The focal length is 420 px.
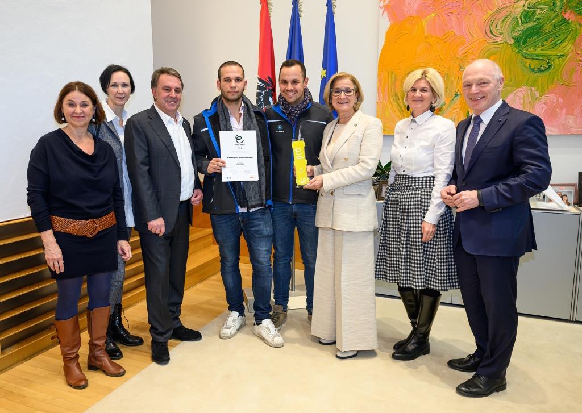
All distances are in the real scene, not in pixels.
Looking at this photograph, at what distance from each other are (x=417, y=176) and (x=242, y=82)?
1205 millimetres

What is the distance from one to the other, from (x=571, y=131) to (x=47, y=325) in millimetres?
4153

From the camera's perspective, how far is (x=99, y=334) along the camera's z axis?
2377mm

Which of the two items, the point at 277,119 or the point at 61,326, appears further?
the point at 277,119

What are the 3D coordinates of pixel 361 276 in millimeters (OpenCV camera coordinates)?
(419, 417, 2498)

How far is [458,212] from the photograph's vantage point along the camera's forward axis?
7.13 ft

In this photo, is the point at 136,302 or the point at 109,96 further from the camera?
the point at 136,302

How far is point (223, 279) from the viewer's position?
9.65ft

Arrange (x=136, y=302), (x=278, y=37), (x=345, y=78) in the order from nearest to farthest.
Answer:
(x=345, y=78)
(x=136, y=302)
(x=278, y=37)

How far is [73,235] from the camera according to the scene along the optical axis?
2.13 m

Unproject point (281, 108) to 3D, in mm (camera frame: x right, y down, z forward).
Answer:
(-62, -646, 2773)

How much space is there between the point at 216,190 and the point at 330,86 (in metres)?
0.95

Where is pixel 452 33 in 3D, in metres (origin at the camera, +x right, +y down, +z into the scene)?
(1.39, -1.49, 3.64)

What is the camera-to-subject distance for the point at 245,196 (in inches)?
106

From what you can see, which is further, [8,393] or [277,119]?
[277,119]

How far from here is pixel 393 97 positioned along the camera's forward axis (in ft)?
13.0

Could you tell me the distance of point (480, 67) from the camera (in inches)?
79.8

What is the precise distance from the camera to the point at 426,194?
7.71 feet

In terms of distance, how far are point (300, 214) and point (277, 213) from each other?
16cm

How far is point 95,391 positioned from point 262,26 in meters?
3.24

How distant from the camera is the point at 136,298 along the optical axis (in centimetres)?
354

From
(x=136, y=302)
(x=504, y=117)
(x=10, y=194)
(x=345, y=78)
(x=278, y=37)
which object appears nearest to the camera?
(x=504, y=117)

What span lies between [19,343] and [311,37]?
3.60m
